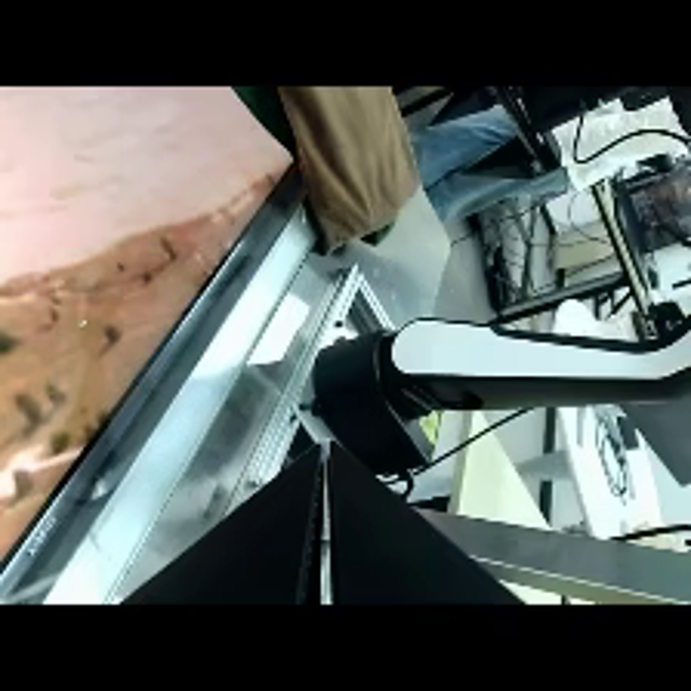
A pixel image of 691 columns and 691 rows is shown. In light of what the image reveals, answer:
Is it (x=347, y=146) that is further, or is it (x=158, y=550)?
(x=347, y=146)

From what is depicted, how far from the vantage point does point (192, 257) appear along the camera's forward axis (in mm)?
652

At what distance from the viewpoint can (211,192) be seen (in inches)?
27.45

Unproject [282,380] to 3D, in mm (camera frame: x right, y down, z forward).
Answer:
(-38, 22, 707)

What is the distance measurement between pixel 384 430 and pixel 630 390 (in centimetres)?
21.8

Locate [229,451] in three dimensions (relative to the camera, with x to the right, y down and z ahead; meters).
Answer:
(-0.076, 0.078, 0.614)

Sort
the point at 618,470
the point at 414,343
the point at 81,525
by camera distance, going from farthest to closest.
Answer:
the point at 618,470
the point at 414,343
the point at 81,525

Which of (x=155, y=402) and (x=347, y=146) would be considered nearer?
(x=155, y=402)

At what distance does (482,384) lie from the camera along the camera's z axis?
63.4 centimetres

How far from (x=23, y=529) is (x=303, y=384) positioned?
0.996 ft

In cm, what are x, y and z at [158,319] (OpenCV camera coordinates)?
(-13.1, -3.1, 59.7)

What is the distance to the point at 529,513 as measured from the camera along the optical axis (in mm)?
1058

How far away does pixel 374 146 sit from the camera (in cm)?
87.1

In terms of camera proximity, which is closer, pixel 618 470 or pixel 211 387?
pixel 211 387

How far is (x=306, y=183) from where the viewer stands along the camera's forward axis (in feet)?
2.695

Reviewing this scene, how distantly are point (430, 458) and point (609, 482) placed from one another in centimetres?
117.3

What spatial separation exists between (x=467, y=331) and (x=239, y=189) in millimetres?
268

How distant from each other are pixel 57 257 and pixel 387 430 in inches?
13.03

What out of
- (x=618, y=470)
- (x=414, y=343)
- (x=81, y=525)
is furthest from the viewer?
(x=618, y=470)

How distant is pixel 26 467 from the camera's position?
46.8 cm

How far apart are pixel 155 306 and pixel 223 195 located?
169 mm

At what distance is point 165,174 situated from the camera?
0.645 meters

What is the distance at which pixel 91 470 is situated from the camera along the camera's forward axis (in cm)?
51.1
